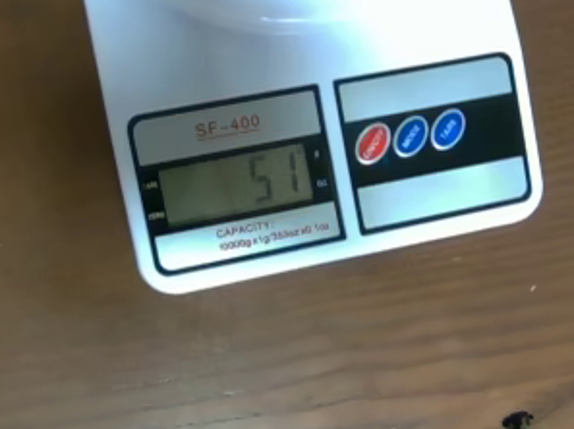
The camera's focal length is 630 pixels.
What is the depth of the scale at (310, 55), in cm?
22.7
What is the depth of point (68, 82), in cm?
23.1
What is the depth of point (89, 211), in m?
0.228
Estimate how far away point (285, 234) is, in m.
0.219
